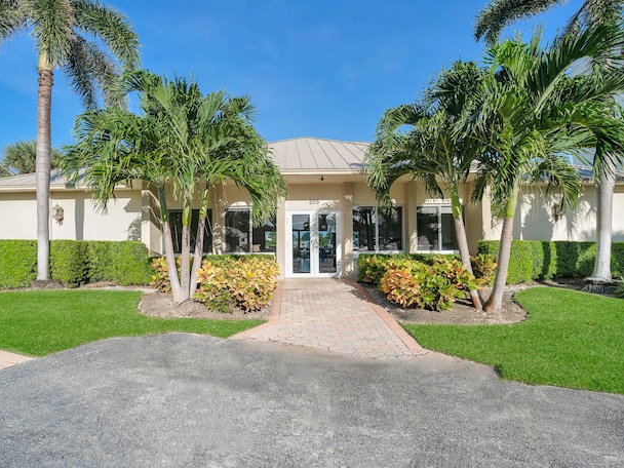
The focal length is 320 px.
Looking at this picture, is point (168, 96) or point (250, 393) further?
point (168, 96)

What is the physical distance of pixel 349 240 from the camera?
12.5m

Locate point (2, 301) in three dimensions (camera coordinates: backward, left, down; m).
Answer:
(-8.46, 8.17, 1.77)

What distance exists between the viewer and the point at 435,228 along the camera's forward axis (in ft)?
42.1

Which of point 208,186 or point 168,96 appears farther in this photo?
point 208,186

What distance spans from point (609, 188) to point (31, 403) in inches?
540

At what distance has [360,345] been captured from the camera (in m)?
5.47

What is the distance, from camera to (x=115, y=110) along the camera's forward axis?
7019 mm

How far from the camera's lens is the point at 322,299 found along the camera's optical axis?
9.03m

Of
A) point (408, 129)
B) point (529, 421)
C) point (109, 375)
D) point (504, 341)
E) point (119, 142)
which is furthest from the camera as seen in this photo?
point (408, 129)

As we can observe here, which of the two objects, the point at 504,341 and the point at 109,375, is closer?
the point at 109,375

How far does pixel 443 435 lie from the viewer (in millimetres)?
2887

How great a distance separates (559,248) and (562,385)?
30.0ft

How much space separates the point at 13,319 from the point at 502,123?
10952mm

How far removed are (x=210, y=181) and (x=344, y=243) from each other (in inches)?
257

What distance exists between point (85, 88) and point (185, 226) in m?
9.12

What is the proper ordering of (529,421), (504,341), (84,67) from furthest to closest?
(84,67) → (504,341) → (529,421)

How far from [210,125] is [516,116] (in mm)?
6437

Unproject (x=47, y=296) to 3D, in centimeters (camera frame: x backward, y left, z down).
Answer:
(-902, 743, 175)

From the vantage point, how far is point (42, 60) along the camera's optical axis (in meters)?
10.1

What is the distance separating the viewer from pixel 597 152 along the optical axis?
20.3ft

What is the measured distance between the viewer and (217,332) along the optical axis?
604 centimetres

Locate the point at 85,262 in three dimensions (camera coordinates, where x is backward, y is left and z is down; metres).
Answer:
(-11.12, 7.84, 0.98)
